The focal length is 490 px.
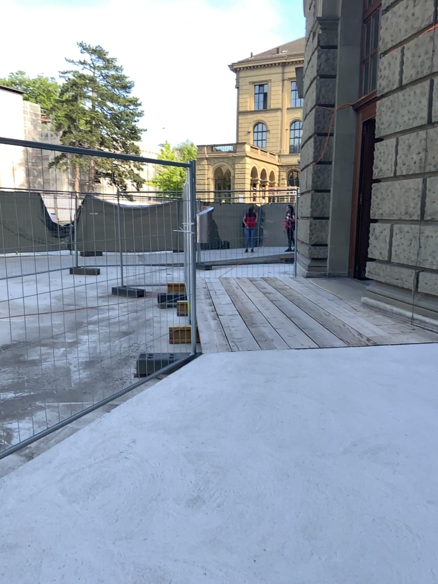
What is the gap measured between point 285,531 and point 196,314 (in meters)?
2.66

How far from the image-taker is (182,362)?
4668mm

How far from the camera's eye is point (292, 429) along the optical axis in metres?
3.07

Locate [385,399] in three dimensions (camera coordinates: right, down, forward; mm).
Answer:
(1201, 815, 3484)

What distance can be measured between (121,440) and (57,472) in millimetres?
439

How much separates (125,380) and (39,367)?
0.81 m

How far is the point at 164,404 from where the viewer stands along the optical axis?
11.5 ft

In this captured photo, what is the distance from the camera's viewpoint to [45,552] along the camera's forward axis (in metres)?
2.09

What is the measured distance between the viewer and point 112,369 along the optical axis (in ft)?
15.1

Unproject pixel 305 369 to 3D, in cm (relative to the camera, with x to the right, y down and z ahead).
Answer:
(74, 71, 408)

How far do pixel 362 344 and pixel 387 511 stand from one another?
8.63ft

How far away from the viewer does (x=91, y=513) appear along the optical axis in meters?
2.33

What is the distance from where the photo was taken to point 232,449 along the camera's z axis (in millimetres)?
2852

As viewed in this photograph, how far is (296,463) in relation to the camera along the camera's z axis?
2693 millimetres

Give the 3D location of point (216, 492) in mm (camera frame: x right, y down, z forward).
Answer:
(-7, 1049, 2459)

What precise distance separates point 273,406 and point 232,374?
27.5 inches

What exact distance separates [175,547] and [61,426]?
5.28 feet

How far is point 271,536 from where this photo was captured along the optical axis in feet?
7.03
